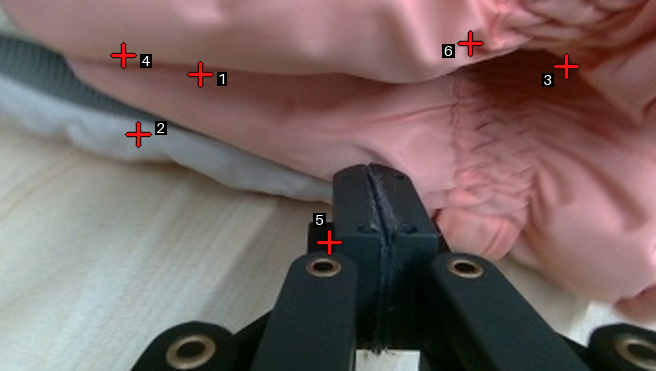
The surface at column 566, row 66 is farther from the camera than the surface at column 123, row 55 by 0.030 meters.
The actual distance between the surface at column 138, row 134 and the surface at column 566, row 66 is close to 0.126 meters.
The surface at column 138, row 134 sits 0.123 meters from the camera.
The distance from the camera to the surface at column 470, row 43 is 0.098 meters.
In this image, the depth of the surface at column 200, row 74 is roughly 0.118 meters.
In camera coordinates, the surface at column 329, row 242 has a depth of 0.086 meters.
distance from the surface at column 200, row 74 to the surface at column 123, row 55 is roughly 0.030 meters
